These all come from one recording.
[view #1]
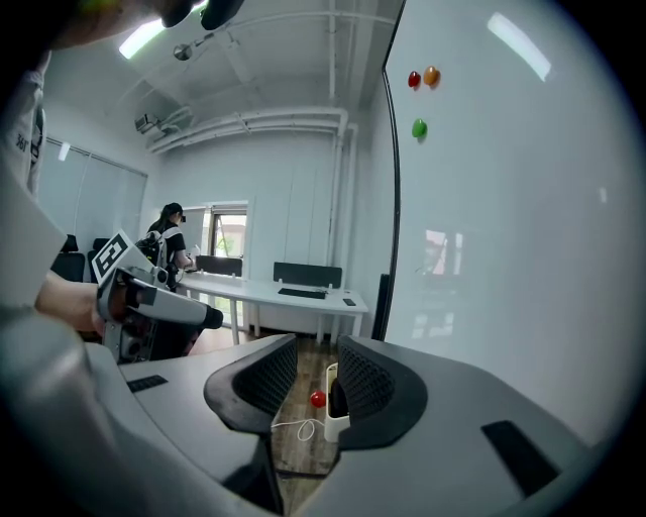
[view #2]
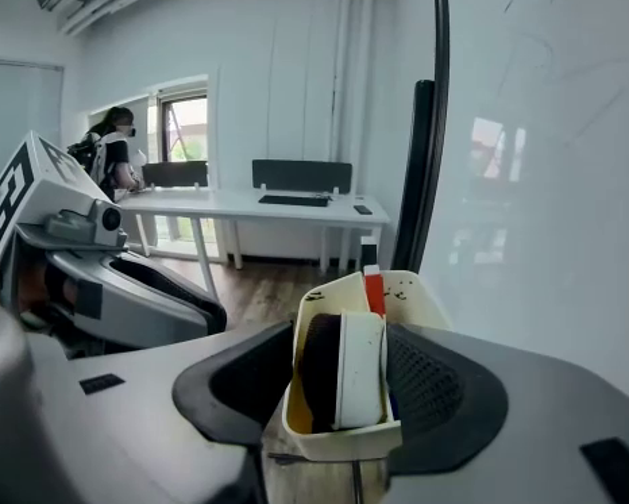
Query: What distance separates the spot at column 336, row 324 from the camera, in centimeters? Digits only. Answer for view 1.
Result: 181.5
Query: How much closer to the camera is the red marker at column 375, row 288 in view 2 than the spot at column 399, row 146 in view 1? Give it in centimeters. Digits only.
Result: 9.5
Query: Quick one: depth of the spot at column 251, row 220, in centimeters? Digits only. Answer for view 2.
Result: 116.1
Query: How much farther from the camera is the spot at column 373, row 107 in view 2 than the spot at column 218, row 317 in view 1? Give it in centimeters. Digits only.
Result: 115.5
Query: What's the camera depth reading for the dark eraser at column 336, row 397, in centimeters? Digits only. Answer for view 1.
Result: 18.9
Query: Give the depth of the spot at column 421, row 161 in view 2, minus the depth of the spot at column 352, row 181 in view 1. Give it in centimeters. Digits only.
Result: -161.3
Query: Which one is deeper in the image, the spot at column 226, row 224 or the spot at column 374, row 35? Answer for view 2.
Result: spot at column 226, row 224
